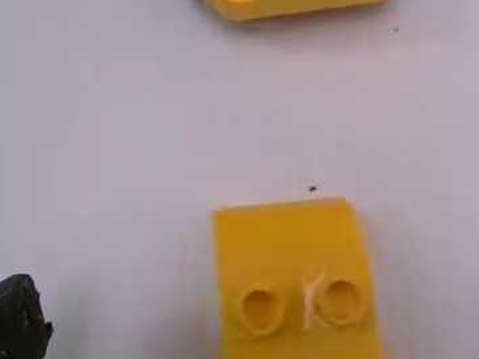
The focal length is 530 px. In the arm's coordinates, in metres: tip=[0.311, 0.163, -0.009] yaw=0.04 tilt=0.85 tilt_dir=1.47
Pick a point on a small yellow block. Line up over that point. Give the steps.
Small yellow block: at (299, 251)
Going straight down, the gripper lands at: (293, 303)
Gap right in the picture ≈ 0.001 m
Gap up in the picture ≈ 0.010 m
Picture right, in the arm's axes = (cos(yaw), sin(yaw)) = (cos(0.04), sin(0.04)) = (0.999, 0.040)
Picture up, in the arm's axes = (-sin(yaw), cos(yaw)) = (-0.040, 0.999)
Move = gap right × picture right + gap up × picture up = 0.001 × (0.999, 0.040) + 0.010 × (-0.040, 0.999) = (0.001, 0.010) m
New position = tip + move = (0.311, 0.163) + (0.001, 0.010) = (0.312, 0.173) m
Distance to move = √(0.001² + 0.010²) = 0.010 m
Lined up already (within 0.02 m)? 0.010 < 0.02, so yes
